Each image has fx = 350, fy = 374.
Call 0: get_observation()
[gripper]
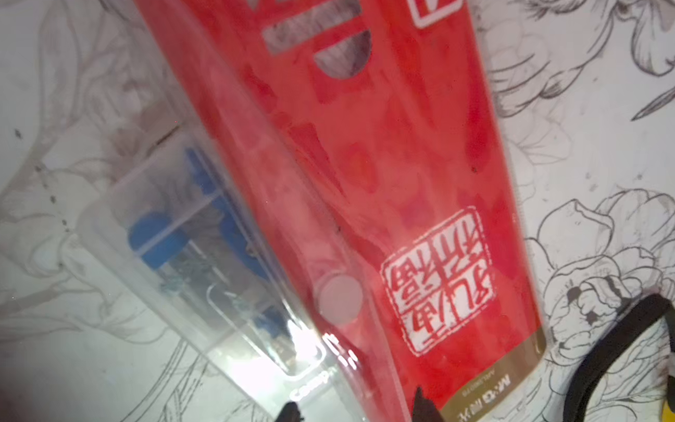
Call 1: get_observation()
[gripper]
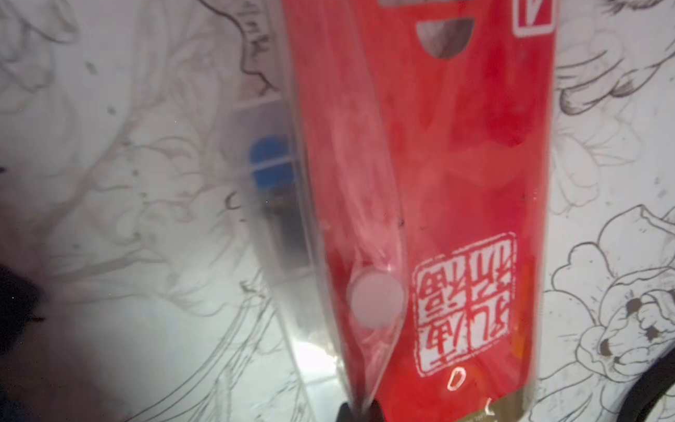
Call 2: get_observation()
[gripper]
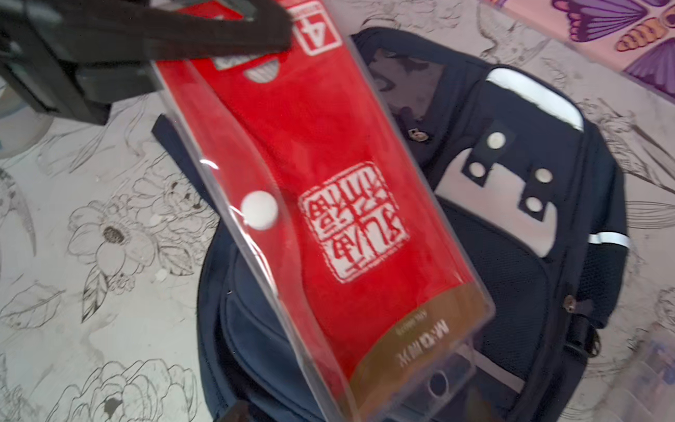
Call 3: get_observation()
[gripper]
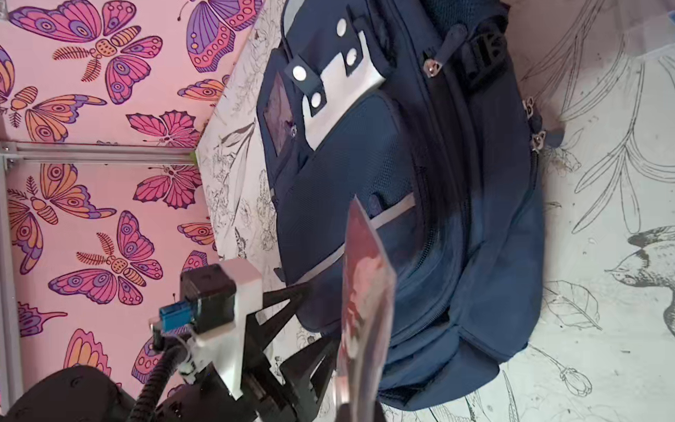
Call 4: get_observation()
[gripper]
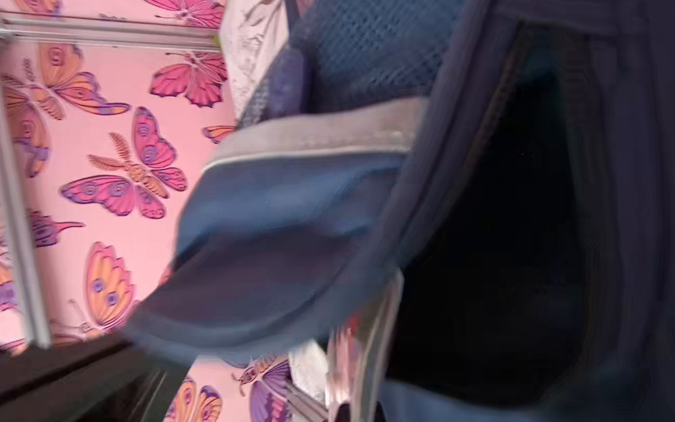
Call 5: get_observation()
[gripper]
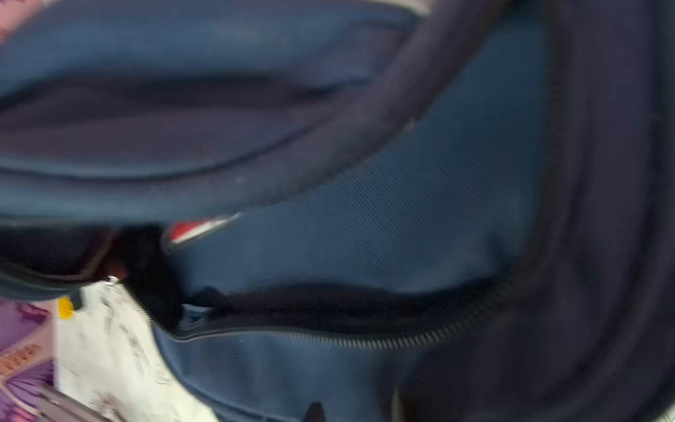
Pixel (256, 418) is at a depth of 134 millimeters.
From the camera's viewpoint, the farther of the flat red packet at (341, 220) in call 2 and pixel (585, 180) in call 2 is pixel (585, 180) in call 2.
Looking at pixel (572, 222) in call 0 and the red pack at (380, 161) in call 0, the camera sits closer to the red pack at (380, 161) in call 0.
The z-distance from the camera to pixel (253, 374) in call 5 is 135 millimeters.
